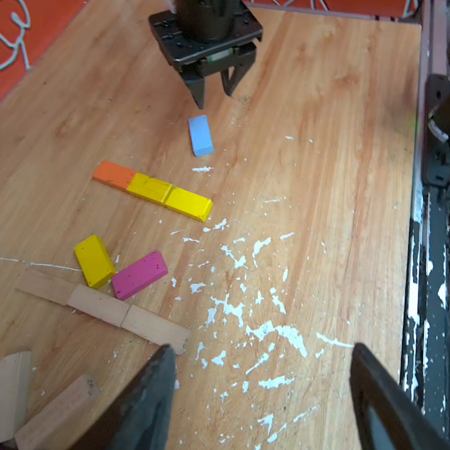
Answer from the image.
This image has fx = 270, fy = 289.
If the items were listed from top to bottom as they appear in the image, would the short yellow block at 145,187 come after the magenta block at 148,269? No.
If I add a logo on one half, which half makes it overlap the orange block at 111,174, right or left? Left.
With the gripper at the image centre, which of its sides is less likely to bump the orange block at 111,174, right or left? Right.
